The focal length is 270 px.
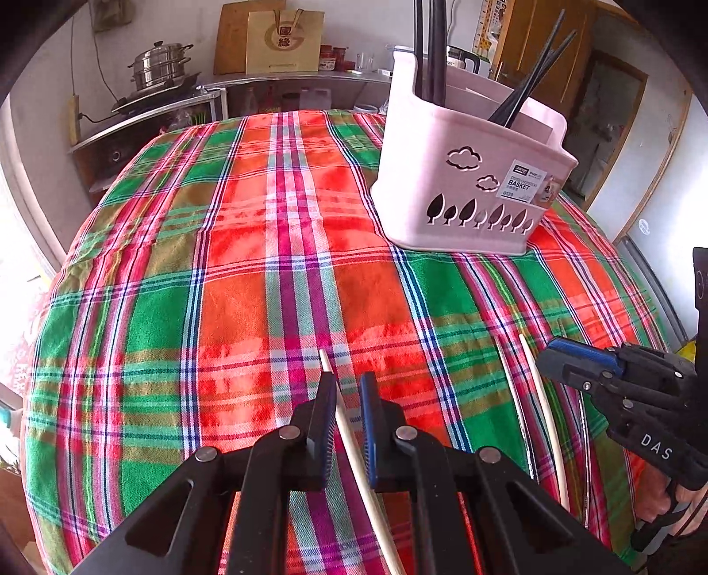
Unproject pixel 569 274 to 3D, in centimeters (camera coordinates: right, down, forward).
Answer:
(22.8, -3.7, 21.5)

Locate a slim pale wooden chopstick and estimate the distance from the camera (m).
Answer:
[354, 447], 0.116 m

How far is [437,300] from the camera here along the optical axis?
172 millimetres

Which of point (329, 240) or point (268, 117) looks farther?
point (268, 117)

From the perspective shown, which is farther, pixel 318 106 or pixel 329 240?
pixel 318 106

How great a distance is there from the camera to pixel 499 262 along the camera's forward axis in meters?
0.206

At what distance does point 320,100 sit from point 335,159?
45.83 inches

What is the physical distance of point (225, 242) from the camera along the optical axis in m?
0.178

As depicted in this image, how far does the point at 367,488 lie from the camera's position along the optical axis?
106mm

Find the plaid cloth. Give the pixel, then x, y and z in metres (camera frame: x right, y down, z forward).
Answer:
(221,274), at (-0.083, -0.023, 0.162)

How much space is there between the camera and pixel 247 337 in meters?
0.141

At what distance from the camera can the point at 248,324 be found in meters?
0.145

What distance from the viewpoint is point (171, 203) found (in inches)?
7.96

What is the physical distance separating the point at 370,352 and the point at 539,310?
14.7 cm

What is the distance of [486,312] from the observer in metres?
0.174

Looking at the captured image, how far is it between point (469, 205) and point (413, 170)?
0.168ft

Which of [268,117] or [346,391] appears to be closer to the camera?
[346,391]

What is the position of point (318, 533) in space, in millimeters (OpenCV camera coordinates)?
(-14, 99, 90)

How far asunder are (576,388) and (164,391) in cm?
23.2
